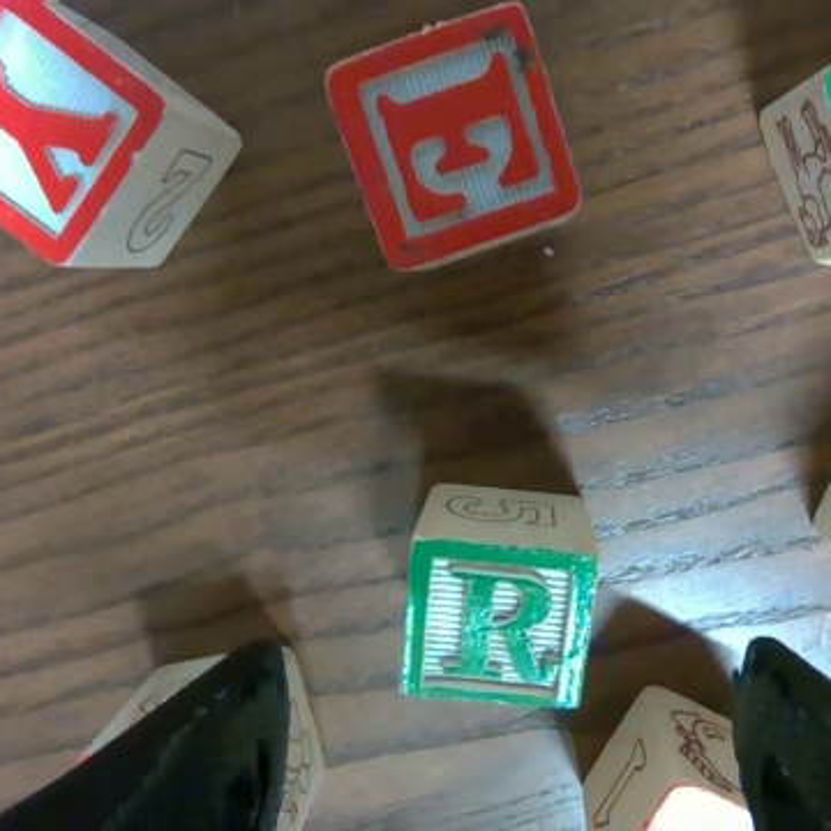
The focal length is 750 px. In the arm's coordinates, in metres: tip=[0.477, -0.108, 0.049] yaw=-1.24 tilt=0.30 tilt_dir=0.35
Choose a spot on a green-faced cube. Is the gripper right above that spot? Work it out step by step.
Green-faced cube: pixel (502, 601)
Where the gripper would land: (498, 605)
Gap right in the picture: about 0.001 m
Gap up in the picture: about 0.001 m
Picture right, in the arm's axes = (cos(yaw), sin(yaw)) = (cos(-1.24), sin(-1.24)) = (0.325, -0.946)
Picture up, in the arm's axes = (-sin(yaw), cos(yaw)) = (0.946, 0.325)
Move = gap right * picture right + gap up * picture up = 0.001 * (0.325, -0.946) + 0.001 * (0.946, 0.325) = (0.001, -0.001) m
Target = tip + move = (0.477, -0.108) + (0.001, -0.001) = (0.478, -0.109) m
Distance to move = sqrt(0.001^2 + (-0.001)^2) = 0.001 m
Lined up (within 0.02 m)? 0.001 < 0.02, so yes
